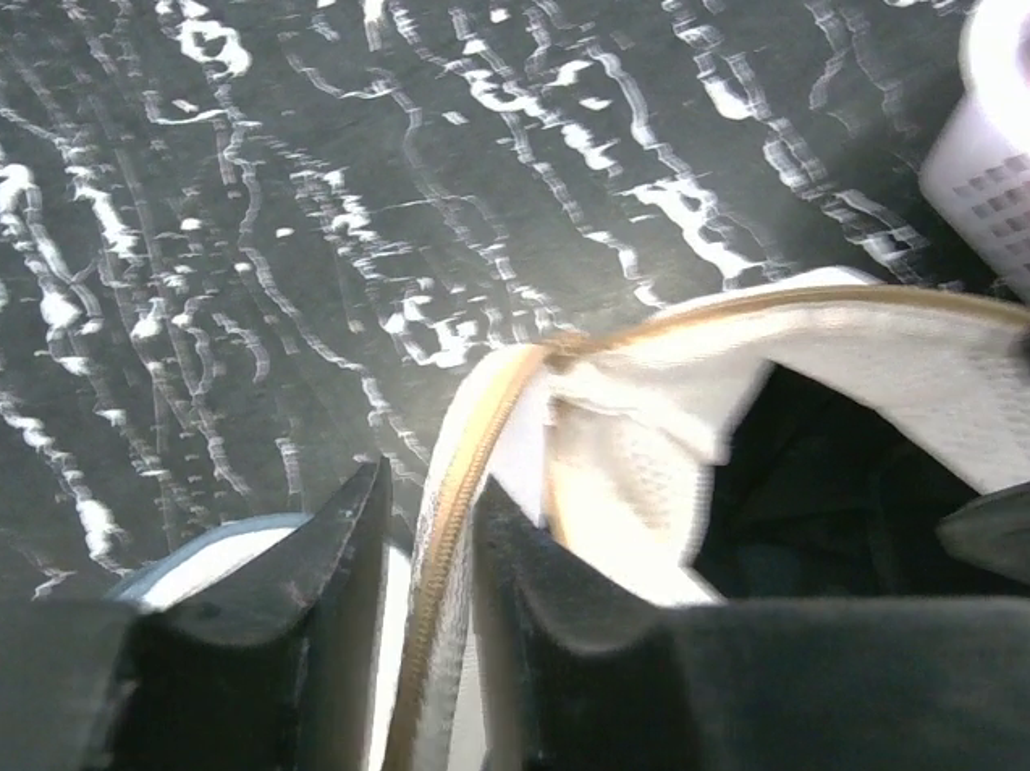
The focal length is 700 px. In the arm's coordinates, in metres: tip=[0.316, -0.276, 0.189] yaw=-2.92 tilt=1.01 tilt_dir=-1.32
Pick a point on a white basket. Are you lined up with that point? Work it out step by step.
White basket: at (983, 178)
Going straight down, the gripper lands at: (455, 487)
Offset right in the image: about 0.209 m
Offset up in the image: about 0.119 m
Image right, in the arm's axes = (cos(yaw), sin(yaw)) = (cos(-2.92), sin(-2.92)) = (-0.976, -0.220)
Image up, in the arm's axes = (-sin(yaw), cos(yaw)) = (0.220, -0.976)
Move = offset right * image right + offset up * image up = 0.209 * (-0.976, -0.220) + 0.119 * (0.220, -0.976) = (-0.178, -0.162) m
Goal = tip + move = (0.316, -0.276) + (-0.178, -0.162) = (0.138, -0.438) m
Distance to move = sqrt((-0.178)^2 + (-0.162)^2) = 0.241 m
Lined up (within 0.02 m)? 0.241 >= 0.02, so no
